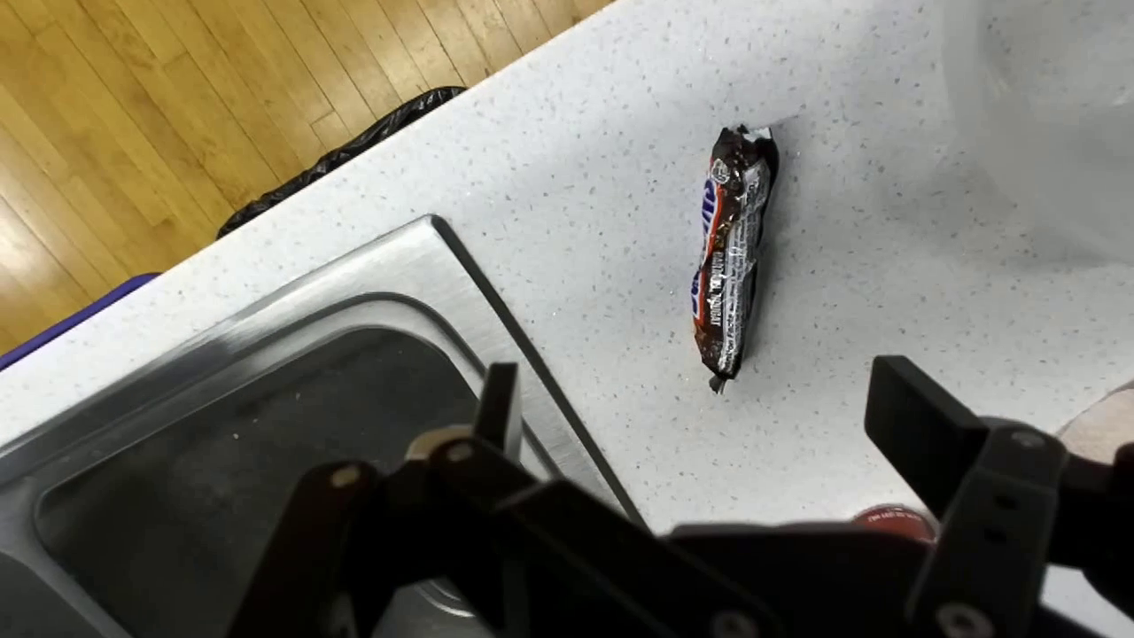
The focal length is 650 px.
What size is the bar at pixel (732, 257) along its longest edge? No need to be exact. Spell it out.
Twelve centimetres.
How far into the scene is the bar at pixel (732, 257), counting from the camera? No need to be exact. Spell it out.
Thirty-two centimetres.
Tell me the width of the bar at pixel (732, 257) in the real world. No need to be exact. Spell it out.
Three centimetres.
